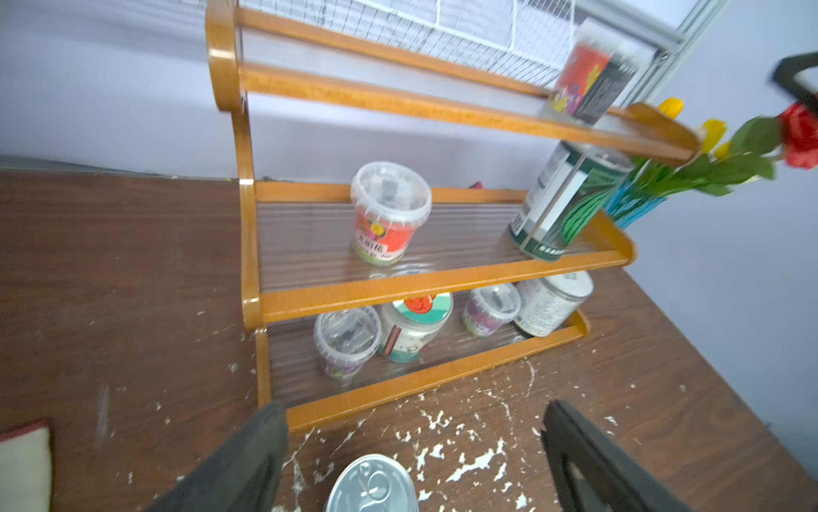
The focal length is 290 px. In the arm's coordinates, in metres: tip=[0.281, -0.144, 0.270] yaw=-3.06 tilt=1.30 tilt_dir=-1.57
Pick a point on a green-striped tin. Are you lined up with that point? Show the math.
Green-striped tin: pixel (583, 175)
Spot straight below the gripper: below the picture
Gap right in the picture ≈ 0.169 m
Gap up in the picture ≈ 0.216 m
Picture right, in the arm's axes = (cos(yaw), sin(yaw)) = (cos(-3.06), sin(-3.06)) = (-0.997, -0.082)
Picture up, in the arm's axes = (-sin(yaw), cos(yaw)) = (0.082, -0.997)
Move = gap right · picture right + gap up · picture up = 0.169 · (-0.997, -0.082) + 0.216 · (0.082, -0.997) = (-0.151, -0.229) m
Goal = tip + move = (0.281, -0.144) + (-0.151, -0.229) = (0.130, -0.373) m
Length of the move = √((-0.151)² + (-0.229)²) = 0.274 m
Lined up (within 0.02 m)? 0.274 ≥ 0.02, so no
